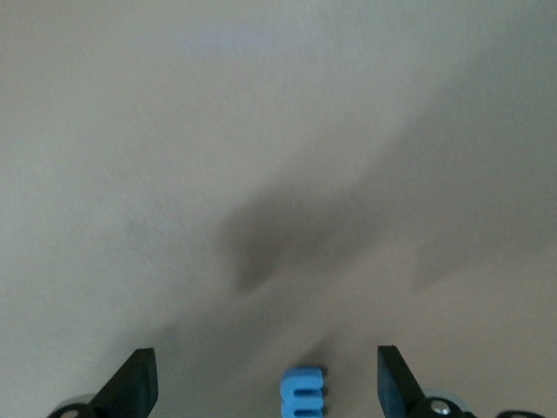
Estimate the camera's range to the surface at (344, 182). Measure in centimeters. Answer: It's roughly 18.7 centimeters from the lens.
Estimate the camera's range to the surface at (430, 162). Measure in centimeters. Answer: It's roughly 18.3 centimeters from the lens.
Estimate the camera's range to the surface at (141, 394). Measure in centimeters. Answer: It's roughly 13.3 centimeters from the lens.
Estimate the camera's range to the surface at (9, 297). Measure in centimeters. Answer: It's roughly 21.1 centimeters from the lens.
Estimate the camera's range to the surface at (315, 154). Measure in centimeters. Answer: It's roughly 18.5 centimeters from the lens.
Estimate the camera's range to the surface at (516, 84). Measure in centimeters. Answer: It's roughly 17.2 centimeters from the lens.
